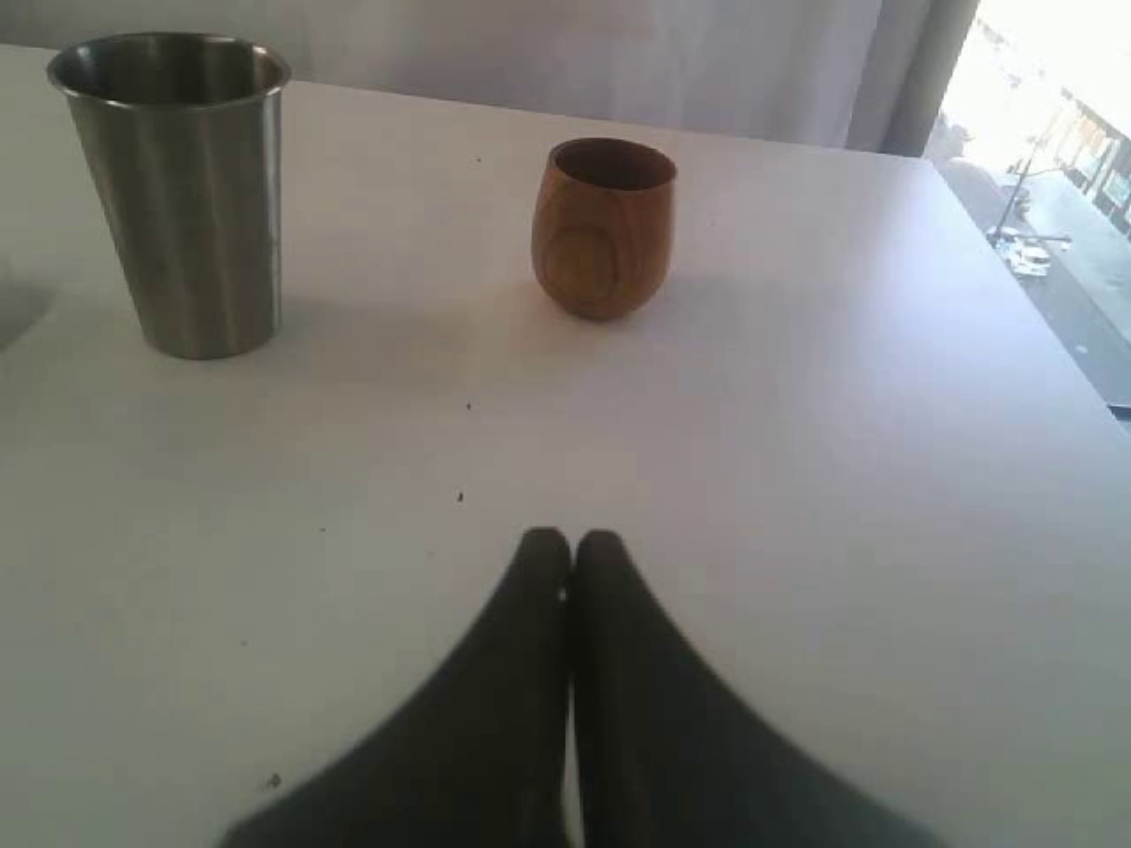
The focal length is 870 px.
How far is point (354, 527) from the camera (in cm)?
32.8
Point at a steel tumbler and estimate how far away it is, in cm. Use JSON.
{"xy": [177, 196], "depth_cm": 33.6}
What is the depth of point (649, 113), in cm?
75.7
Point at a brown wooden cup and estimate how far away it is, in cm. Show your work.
Location: (603, 230)
Endpoints: (597, 321), (609, 137)
Span in the image = sqrt((609 - 597)^2 + (321 - 137)^2) = 184 px
Physical span ≈ 9.6 cm
Depth = focal length * physical span / span in the image = 870 * 9.6 / 184 = 45.4 cm
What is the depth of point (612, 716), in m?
0.075
